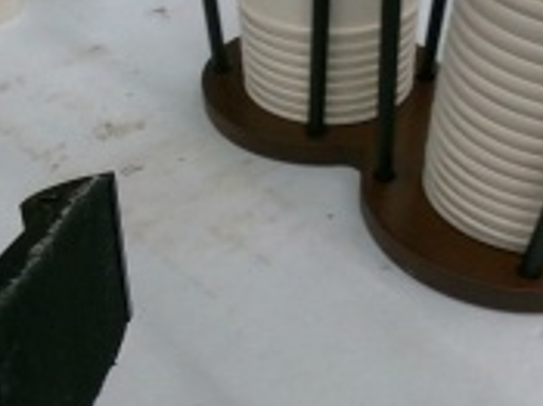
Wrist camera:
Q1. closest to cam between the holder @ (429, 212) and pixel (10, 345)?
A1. It looks like pixel (10, 345) is nearer.

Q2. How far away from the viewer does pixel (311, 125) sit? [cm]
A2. Roughly 26.3 cm.

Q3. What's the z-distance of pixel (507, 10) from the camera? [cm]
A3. I'd estimate 17.2 cm.

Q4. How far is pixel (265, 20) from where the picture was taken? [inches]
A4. Close to 10.1 in.

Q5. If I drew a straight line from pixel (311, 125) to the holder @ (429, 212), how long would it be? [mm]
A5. Looks like 62 mm.

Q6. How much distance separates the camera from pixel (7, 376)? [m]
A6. Depth: 0.074 m.

